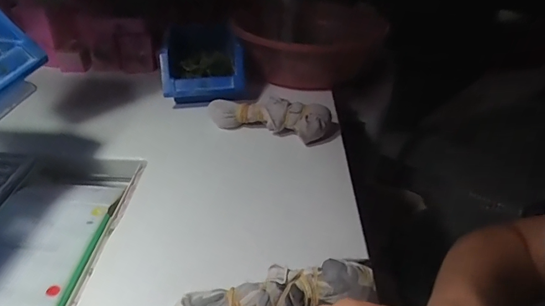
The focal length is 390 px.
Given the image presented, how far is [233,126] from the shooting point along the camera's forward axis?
1.796 feet

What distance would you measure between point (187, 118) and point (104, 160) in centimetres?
13.5

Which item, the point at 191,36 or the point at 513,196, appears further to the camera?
the point at 513,196

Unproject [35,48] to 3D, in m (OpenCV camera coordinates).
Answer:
(-0.244, -0.107, 0.391)

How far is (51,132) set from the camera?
1.722 feet

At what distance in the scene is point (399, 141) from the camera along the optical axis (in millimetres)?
1149

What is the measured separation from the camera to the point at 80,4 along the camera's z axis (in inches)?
25.20

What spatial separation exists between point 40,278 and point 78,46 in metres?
0.50

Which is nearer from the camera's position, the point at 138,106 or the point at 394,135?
the point at 138,106

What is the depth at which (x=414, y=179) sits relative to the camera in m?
1.25

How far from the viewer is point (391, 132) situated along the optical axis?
1131 mm

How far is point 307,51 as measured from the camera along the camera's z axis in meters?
0.56

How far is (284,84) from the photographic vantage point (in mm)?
639

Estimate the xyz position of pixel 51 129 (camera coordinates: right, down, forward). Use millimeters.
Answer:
(-309, -33, 530)

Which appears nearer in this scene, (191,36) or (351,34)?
(191,36)

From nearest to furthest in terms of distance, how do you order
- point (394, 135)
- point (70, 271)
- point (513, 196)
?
point (70, 271) < point (513, 196) < point (394, 135)

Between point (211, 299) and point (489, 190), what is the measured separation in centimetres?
83.9

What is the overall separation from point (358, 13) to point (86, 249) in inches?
23.85

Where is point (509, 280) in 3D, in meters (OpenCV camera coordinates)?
(0.162, 0.087, 0.273)

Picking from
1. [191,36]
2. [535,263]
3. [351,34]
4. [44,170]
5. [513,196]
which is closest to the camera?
[535,263]

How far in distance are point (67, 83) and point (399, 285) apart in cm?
94.6

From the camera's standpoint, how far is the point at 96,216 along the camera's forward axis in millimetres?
389

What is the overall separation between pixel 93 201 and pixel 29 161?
0.13m
